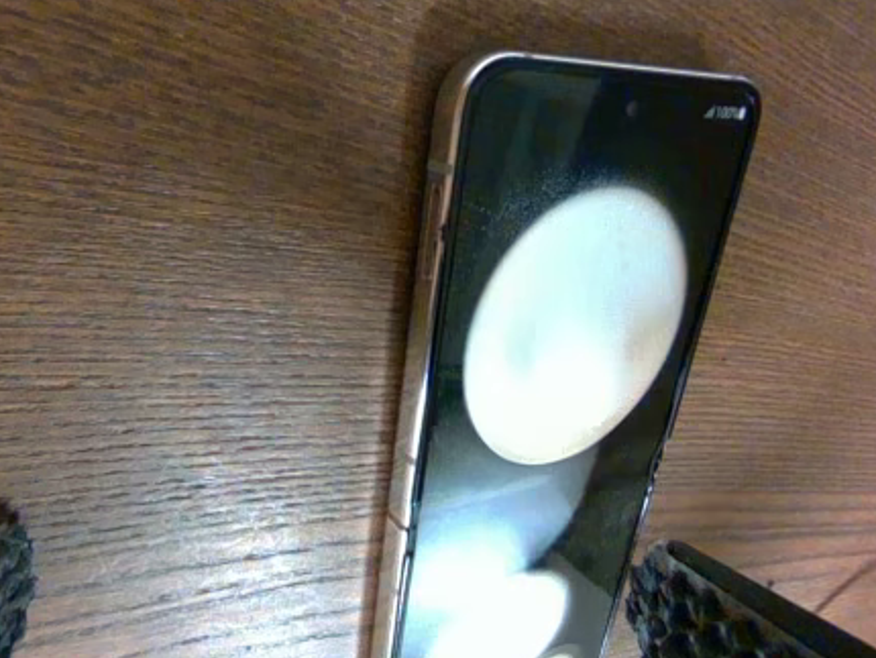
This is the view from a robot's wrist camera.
**how much to nudge the hand left or right for the phone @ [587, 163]
Use millimetres. Reply in plain English.**
With respect to the gripper tips, the lateral displacement of the phone is 41 millimetres right.

**How much higher or lower than the tool line is the phone, as seen by the wrist camera (millimetres)? Reply in plain English.**
From the hand camera's perspective, the phone is offset from the gripper centerline by 50 millimetres up.

**Forward gap along the approach axis between gripper tips and the phone (millimetres)? Reply in plain English.**
Measured along the approach axis, the fingertips are short of the phone by 38 millimetres.

